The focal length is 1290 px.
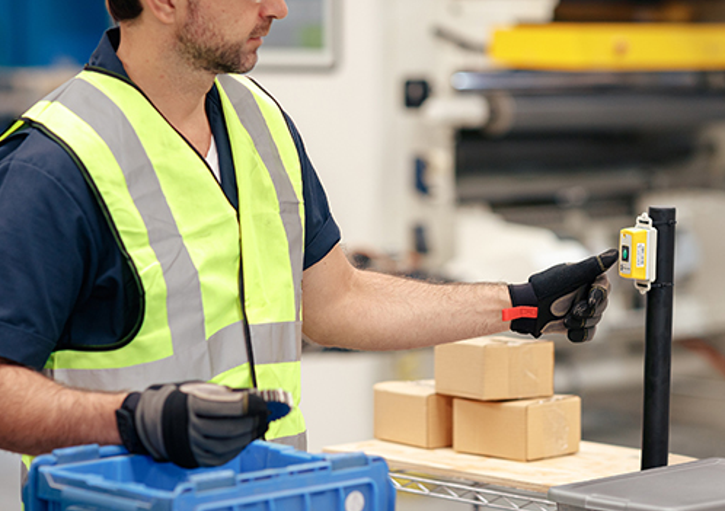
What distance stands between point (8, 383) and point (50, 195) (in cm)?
25

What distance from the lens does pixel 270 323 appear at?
1.92 metres

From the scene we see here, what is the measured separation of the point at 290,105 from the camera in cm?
464

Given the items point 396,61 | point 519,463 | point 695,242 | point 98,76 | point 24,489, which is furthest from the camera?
point 695,242

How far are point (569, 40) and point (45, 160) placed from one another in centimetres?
331

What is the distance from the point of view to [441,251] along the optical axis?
4.65 m

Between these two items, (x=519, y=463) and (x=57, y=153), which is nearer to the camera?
(x=57, y=153)

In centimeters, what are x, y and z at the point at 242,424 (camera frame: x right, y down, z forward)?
(-14, 19, 149)

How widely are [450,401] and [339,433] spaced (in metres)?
2.08

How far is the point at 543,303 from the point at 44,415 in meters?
0.84

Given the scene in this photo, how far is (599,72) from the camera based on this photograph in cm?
514

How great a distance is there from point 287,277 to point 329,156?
264cm

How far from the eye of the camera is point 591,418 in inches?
238

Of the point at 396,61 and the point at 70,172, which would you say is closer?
the point at 70,172

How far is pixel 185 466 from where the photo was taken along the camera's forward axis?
1.50 meters

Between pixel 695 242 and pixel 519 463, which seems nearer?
pixel 519 463

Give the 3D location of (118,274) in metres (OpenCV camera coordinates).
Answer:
(-0.33, 0.03, 1.76)

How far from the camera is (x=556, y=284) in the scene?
2090 mm

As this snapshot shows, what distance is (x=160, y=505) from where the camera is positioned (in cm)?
137

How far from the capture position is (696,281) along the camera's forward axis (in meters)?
5.51

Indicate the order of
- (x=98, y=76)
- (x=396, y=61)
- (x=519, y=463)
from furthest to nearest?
(x=396, y=61)
(x=519, y=463)
(x=98, y=76)

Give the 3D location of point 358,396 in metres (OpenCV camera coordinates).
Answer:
(-0.01, 0.50, 4.58)

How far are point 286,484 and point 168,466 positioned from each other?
0.21m
